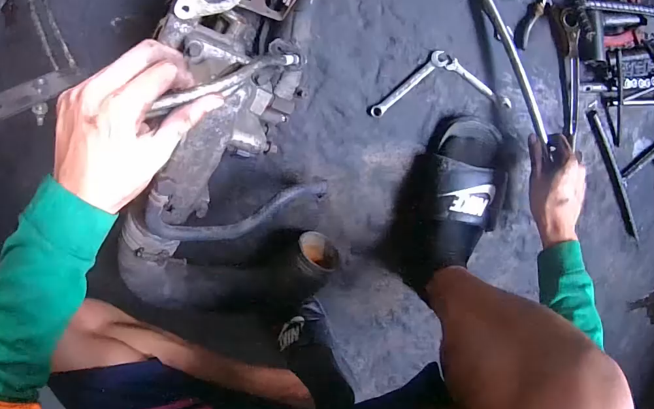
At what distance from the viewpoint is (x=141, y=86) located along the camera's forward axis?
0.231m

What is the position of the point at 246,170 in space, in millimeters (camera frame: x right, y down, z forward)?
(-122, -51, 605)

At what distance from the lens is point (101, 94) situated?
220 mm

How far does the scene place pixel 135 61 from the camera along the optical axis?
23.8 centimetres

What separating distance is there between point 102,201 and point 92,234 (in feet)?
0.091

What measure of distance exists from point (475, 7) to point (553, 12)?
12.6cm

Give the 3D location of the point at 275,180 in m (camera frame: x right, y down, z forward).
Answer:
(-0.078, -0.036, 0.609)

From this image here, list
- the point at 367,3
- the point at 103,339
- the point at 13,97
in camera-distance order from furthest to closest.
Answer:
the point at 367,3 > the point at 103,339 > the point at 13,97

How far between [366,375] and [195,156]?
62.8 cm

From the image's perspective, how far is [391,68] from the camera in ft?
1.769

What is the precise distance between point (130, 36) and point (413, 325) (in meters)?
0.705

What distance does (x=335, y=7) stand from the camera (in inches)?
19.83

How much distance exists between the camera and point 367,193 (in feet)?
2.036

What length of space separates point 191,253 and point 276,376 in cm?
22.1

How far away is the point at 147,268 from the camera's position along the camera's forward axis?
1.553 feet

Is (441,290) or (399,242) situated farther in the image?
(399,242)

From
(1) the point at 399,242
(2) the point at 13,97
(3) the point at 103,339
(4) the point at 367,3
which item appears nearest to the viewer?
(2) the point at 13,97

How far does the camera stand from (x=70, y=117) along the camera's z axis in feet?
0.744

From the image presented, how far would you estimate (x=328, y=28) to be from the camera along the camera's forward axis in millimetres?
516

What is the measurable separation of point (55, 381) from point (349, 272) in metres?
0.486

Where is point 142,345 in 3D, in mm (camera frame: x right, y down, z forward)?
(-229, 187, 459)

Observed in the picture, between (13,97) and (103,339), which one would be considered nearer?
(13,97)

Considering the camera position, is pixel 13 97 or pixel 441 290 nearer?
pixel 13 97
